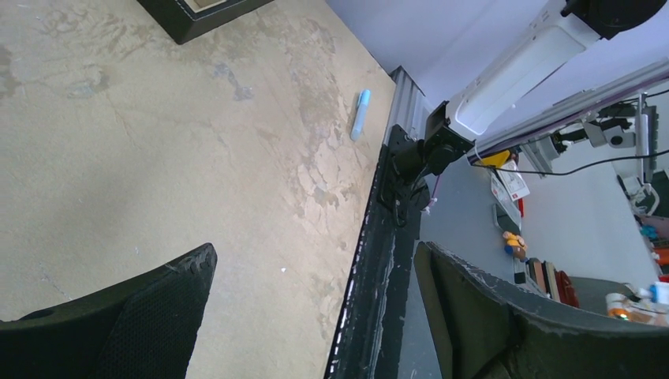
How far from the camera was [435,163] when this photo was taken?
1.766 ft

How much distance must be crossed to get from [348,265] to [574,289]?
7.976 ft

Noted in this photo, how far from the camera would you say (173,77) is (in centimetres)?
36.9

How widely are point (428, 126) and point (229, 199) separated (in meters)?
0.34

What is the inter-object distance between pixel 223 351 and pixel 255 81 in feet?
1.08

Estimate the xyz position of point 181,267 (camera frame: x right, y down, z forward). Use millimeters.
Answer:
(-54, 26, 116)

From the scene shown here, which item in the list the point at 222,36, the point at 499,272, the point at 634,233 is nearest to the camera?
the point at 222,36

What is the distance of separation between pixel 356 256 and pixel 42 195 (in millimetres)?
349

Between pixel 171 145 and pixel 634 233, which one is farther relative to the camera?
pixel 634 233

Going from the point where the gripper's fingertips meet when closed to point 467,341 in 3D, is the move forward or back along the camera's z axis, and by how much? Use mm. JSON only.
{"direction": "back", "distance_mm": 44}

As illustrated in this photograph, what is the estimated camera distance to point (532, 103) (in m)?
0.78

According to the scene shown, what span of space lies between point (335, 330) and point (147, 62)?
0.37 metres

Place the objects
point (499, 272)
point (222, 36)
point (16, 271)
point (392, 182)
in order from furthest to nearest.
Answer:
point (499, 272)
point (392, 182)
point (222, 36)
point (16, 271)

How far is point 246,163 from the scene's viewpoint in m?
0.40

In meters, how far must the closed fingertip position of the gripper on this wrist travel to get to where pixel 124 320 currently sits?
0.08

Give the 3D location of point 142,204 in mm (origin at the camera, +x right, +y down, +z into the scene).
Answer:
(-178, 11, 304)

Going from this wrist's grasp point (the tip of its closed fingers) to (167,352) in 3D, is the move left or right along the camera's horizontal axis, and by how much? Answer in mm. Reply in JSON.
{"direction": "left", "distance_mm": 47}

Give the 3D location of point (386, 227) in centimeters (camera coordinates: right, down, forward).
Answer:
(7.6, 5.6, 54.4)

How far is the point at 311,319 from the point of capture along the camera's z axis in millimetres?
392

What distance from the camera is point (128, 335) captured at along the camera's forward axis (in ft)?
0.28

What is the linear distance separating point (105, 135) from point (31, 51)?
8.5cm

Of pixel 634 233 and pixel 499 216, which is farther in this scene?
pixel 634 233

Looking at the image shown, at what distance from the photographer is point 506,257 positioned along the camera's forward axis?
851 millimetres

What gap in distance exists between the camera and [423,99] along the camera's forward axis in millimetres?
826

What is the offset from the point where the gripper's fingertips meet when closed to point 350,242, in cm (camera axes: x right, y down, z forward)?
(2.4, 4.5, 33.6)

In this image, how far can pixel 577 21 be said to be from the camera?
35.8 centimetres

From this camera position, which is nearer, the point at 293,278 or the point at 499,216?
the point at 293,278
